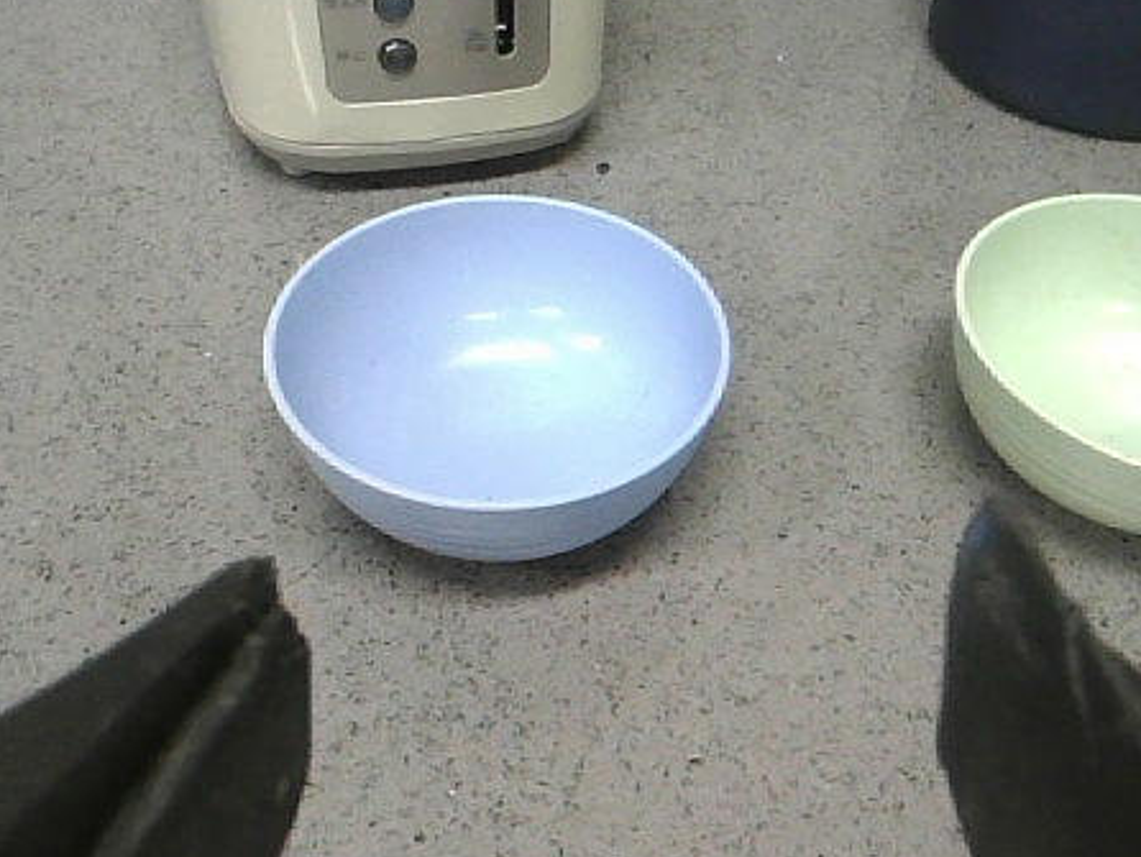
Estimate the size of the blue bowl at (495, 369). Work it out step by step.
Actual size ≈ 12.6 cm
Opposite edges: (267, 378), (725, 378)
Size in the image = 725 − 267 = 458 px
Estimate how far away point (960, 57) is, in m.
0.58
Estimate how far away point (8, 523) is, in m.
0.37
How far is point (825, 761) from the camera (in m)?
0.33
